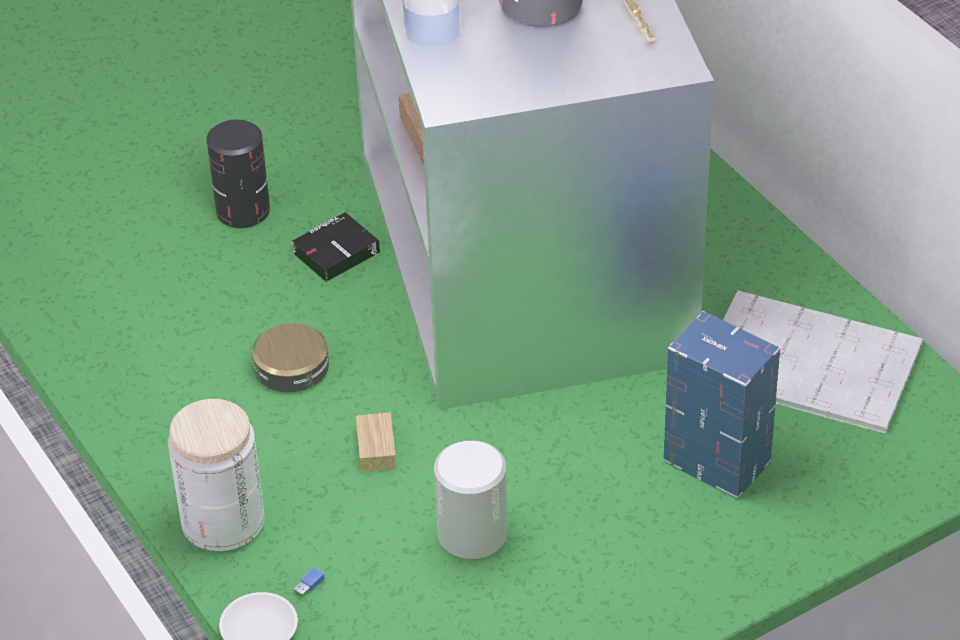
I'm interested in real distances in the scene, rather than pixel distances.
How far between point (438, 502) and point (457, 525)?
0.101 feet

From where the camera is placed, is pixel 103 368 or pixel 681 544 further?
pixel 103 368

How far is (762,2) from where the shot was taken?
2887 mm

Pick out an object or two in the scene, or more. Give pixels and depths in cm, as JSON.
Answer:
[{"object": "jar", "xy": [216, 475], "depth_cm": 248.7}]

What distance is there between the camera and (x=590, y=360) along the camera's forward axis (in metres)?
2.72

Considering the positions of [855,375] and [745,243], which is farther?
[745,243]

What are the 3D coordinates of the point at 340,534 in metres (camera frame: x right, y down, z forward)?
(-0.148, 0.227, 2.587)

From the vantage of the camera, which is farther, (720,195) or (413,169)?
(720,195)

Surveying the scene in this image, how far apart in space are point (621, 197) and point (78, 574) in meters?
0.68

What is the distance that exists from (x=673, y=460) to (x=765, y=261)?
35.1 centimetres

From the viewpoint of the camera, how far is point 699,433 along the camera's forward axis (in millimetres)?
2582

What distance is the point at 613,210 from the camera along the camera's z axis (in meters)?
2.57

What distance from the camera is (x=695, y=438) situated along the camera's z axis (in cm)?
259.1

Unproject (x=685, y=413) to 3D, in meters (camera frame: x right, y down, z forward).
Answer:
(0.217, 0.099, 2.576)

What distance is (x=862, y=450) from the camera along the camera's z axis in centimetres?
265.6

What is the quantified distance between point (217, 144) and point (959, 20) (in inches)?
89.37

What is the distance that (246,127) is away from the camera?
288.9 cm

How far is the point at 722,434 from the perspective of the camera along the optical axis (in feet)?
8.39
